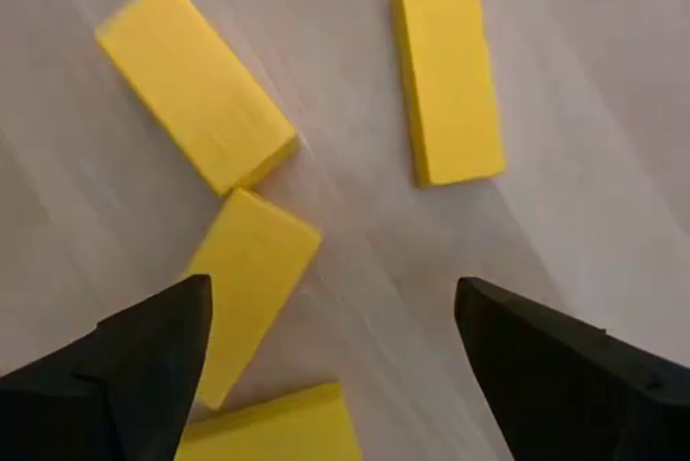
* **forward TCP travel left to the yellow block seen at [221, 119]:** 4 centimeters
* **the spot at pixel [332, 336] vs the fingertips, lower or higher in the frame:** lower
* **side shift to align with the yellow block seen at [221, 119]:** left by 3 centimeters
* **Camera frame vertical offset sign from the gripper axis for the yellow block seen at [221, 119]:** up
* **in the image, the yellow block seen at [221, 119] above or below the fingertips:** above
